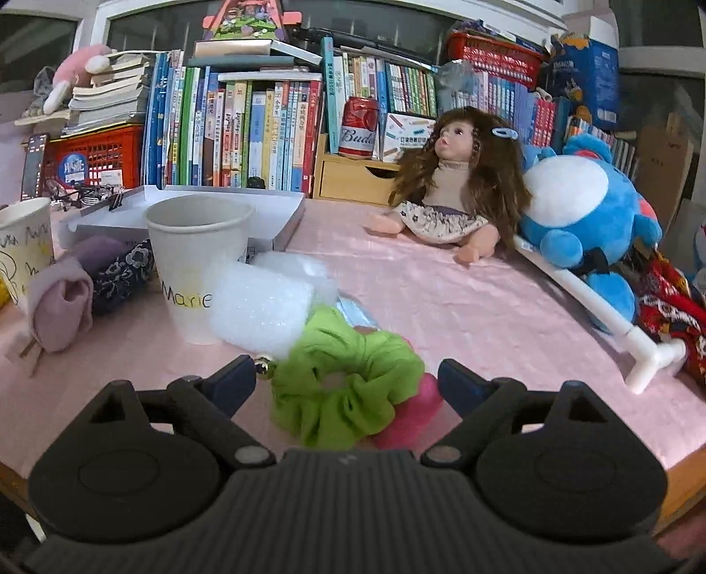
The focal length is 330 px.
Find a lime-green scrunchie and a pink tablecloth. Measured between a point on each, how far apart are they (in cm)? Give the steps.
Lime-green scrunchie: at (349, 384), depth: about 16.0 cm
Pink tablecloth: at (463, 309), depth: about 30.4 cm
Difference across the image: about 11.3 cm
Depth difference = 30.4 - 16.0 = 14.4 cm
Total distance = sqrt(difference across the image^2 + depth difference^2) = sqrt(11.3^2 + 14.4^2) = 18.3 cm
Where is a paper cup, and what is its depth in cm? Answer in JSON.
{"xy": [197, 265], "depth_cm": 17.8}
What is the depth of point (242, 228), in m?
0.189
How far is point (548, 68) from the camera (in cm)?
56.8
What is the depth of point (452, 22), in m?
0.614
